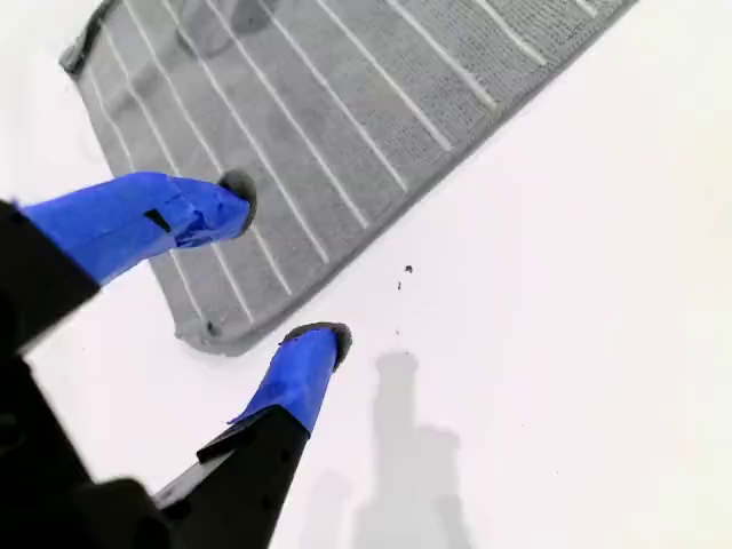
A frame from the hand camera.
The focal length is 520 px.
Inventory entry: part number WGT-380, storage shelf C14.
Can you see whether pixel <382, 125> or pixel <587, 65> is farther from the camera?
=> pixel <382, 125>
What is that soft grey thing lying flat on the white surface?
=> A towel or cloth
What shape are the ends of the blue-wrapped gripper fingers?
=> Rounded
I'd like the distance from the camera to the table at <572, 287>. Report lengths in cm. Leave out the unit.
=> 18.1
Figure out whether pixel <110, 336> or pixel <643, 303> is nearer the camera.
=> pixel <643, 303>
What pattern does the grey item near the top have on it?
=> Parallel white stripes
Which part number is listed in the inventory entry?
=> The part number listed is WGT-380.
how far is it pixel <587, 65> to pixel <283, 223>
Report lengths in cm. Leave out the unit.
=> 14.2
